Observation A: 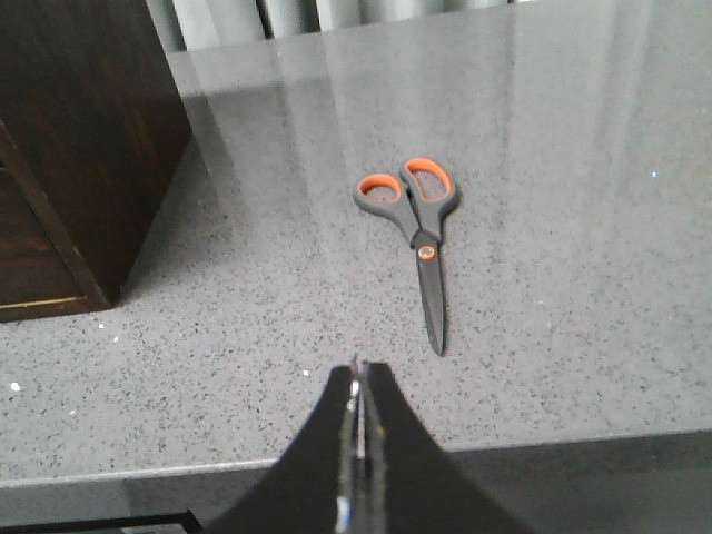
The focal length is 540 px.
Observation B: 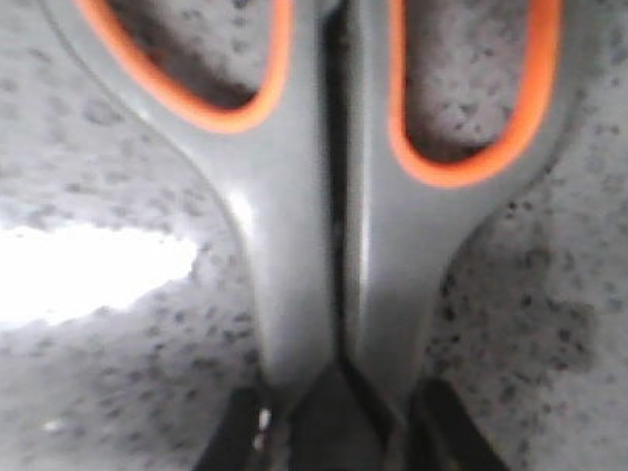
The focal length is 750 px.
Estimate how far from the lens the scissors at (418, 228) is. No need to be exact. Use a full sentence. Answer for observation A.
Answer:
From the look of it, the scissors at (418, 228) are 380 mm from the camera.
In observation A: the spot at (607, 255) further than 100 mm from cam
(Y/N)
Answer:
Y
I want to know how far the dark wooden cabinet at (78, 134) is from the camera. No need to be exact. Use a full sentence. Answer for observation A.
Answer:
The range from the camera to the dark wooden cabinet at (78, 134) is 351 mm.
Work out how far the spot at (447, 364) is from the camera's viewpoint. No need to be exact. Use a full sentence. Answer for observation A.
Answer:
The distance between the camera and the spot at (447, 364) comes out to 301 mm.
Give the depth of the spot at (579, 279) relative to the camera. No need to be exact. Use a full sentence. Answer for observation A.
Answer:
The spot at (579, 279) has a depth from the camera of 336 mm.
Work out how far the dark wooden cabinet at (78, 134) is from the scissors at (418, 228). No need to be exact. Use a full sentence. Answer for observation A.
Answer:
The dark wooden cabinet at (78, 134) and the scissors at (418, 228) sit about 230 mm from each other.
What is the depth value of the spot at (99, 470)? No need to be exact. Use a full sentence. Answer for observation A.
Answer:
In camera coordinates, the spot at (99, 470) has a depth of 280 mm.
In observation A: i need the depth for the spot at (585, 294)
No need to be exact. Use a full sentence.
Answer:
The picture puts the spot at (585, 294) at a depth of 326 mm.
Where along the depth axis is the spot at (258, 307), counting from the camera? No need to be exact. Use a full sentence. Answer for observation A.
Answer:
The distance between the lens and the spot at (258, 307) is 356 mm.
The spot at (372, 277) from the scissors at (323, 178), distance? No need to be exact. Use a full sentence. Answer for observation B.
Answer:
In the real scene, the spot at (372, 277) and the scissors at (323, 178) are separated by 17 mm, point to point.
